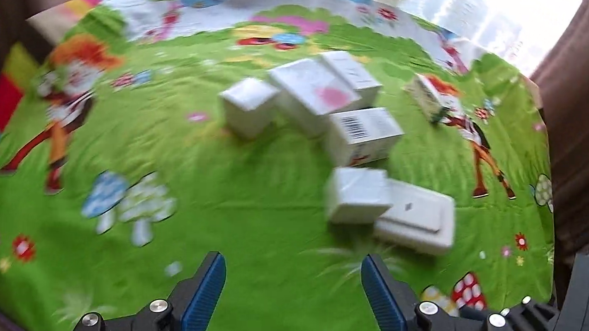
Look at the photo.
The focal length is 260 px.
A gripper closing on the white carton at 359,136 needs an opening of about 2.1 inches.
The depth of the taped white box at 419,221 is 8.3 inches.
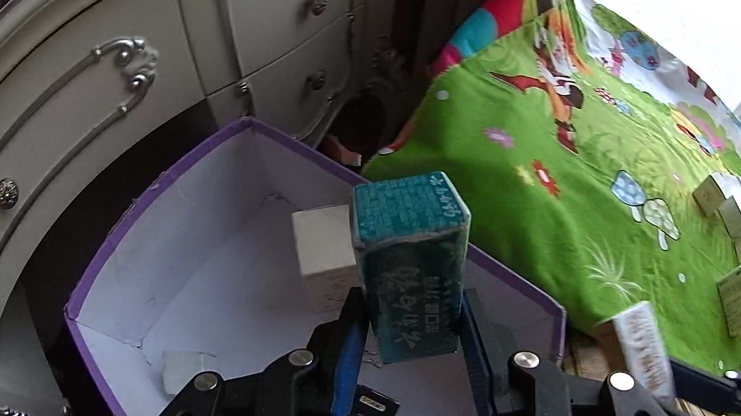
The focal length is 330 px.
A gripper closing on the teal box at 409,223 needs an opening of about 1.2 inches.
The depth of the beige box at 321,230 is 8.8 inches.
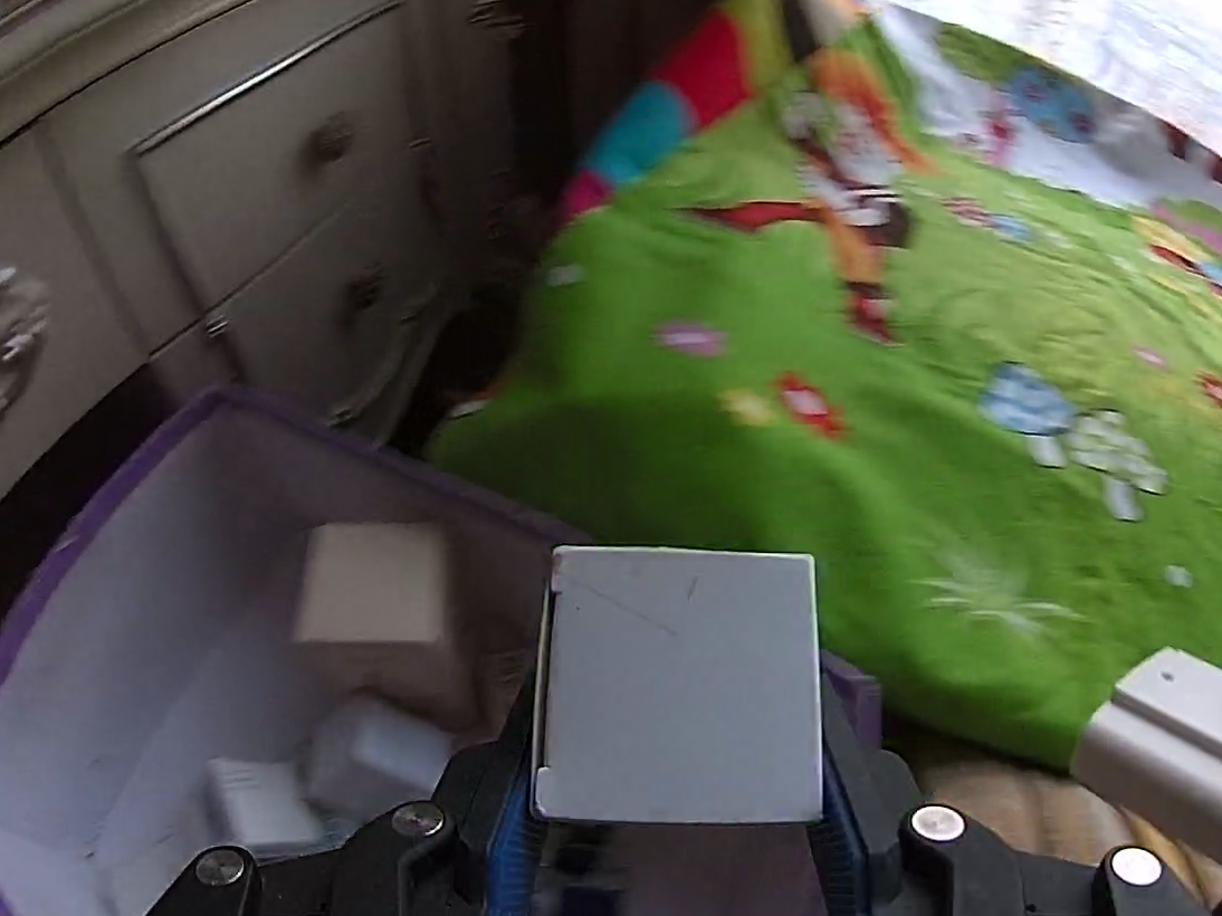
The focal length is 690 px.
A gripper closing on the narrow white box at 681,662 needs an opening of about 1.5 inches.
The depth of the cream carved dresser at 235,153 is 10.4 inches.
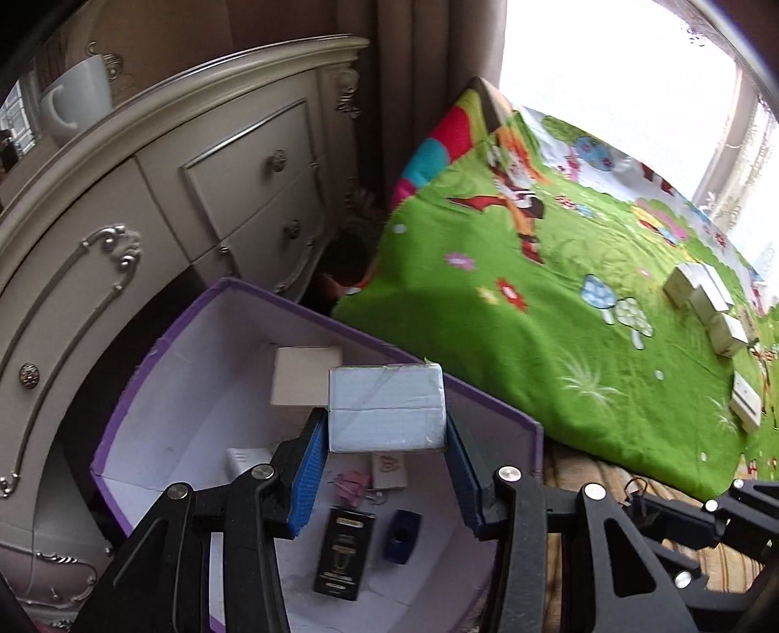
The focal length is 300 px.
A gripper closing on the plain white carton at 390,407 needs an opening of about 1.7 inches.
The depth of the small blue plastic sharpener-like block at 404,528 is 8.6 inches.
